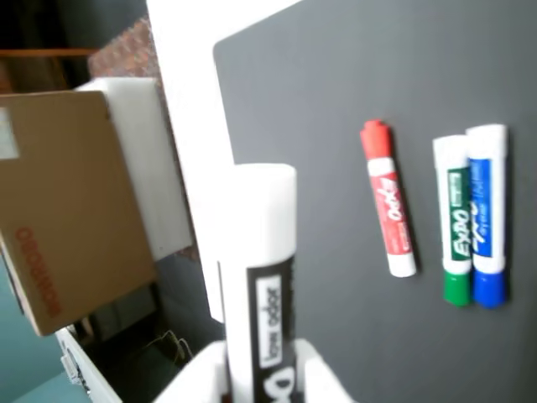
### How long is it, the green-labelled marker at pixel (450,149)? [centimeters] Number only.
11.9

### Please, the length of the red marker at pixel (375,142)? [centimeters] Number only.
12.2

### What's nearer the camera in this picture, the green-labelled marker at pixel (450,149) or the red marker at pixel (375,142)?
green-labelled marker

